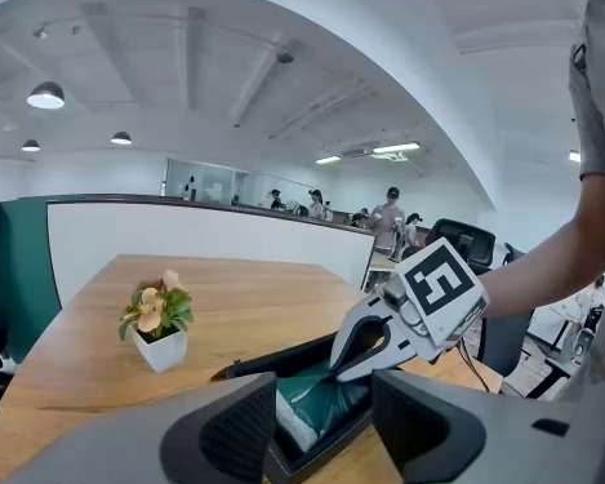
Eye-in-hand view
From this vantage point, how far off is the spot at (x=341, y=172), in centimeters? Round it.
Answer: Somewhere near 557 cm.
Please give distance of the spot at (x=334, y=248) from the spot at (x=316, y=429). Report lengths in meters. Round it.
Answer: Somewhere around 1.10 m.
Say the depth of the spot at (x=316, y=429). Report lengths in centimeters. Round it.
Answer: I'd say 13 cm.
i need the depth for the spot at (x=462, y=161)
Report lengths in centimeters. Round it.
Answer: That's 192 cm.
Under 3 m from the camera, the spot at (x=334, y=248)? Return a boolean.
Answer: true
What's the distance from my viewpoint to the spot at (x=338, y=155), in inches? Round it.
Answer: About 206 in from the camera.
